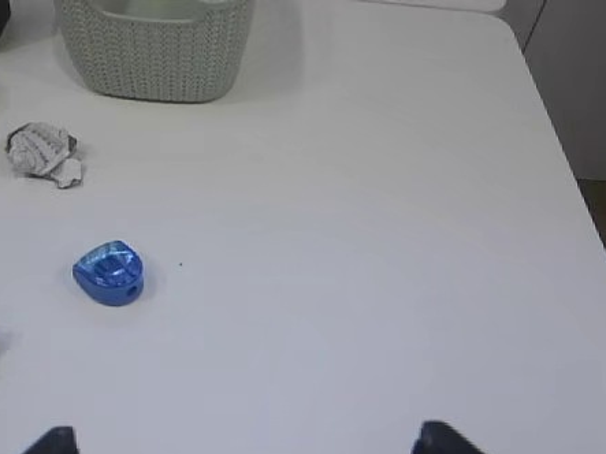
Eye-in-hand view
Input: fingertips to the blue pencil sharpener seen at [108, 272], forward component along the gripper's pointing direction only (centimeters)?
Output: Approximately 28.0 cm
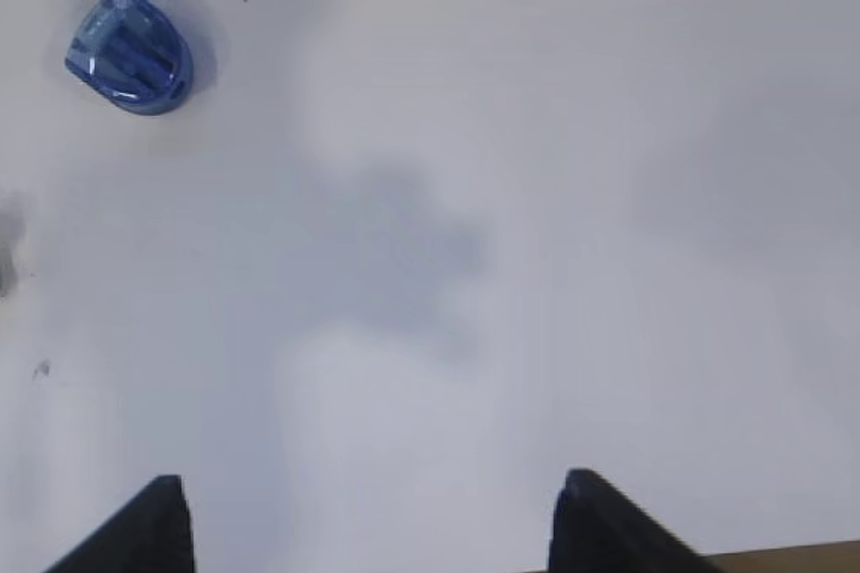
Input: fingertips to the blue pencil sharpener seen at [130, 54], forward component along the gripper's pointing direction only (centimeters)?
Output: Approximately 18.4 cm
